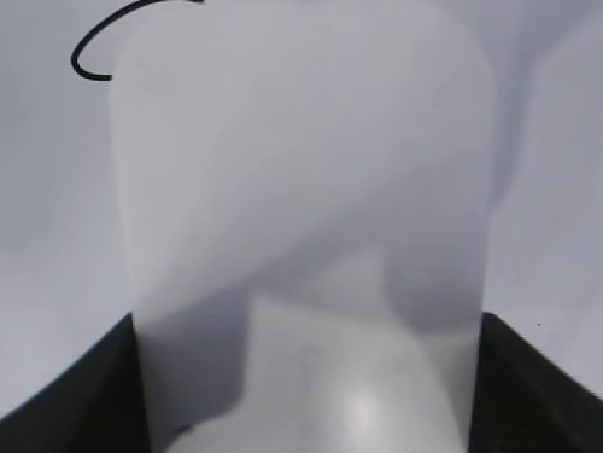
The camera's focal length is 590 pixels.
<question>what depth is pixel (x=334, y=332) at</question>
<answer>Its depth is about 10.7 centimetres.</answer>
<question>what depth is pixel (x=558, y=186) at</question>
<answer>Its depth is about 21.4 centimetres.</answer>
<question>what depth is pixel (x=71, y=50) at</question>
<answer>Its depth is about 20.0 centimetres.</answer>
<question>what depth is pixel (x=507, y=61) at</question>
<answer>Its depth is about 20.1 centimetres.</answer>
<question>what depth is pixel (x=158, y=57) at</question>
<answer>Its depth is about 9.6 centimetres.</answer>
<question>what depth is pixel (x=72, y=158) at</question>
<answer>Its depth is about 21.1 centimetres.</answer>
